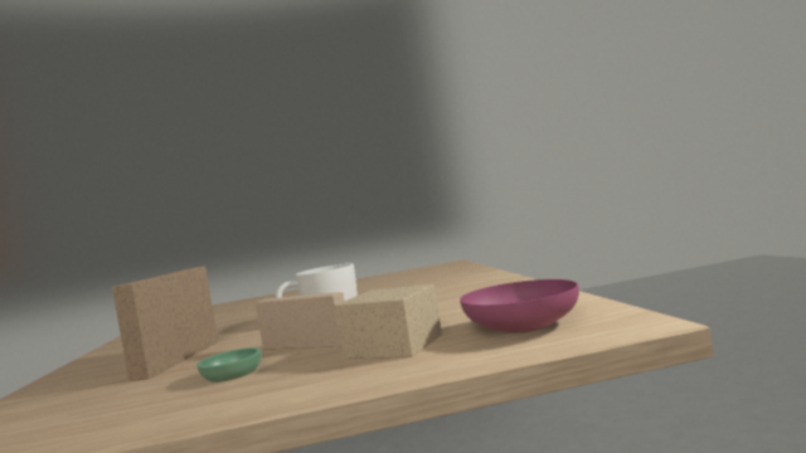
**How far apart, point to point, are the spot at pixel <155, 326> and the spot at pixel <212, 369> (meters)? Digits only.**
0.153

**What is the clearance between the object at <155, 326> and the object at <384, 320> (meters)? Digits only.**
0.250

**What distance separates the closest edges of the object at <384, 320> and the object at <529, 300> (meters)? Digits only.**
0.028

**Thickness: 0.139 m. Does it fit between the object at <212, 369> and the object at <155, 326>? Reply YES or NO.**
NO

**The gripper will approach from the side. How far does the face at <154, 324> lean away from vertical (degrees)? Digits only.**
0

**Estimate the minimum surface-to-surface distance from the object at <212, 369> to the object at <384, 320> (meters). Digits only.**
0.093

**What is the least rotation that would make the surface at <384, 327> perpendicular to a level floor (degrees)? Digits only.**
0

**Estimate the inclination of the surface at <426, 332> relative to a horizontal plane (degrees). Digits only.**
90

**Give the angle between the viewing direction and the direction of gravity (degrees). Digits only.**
88

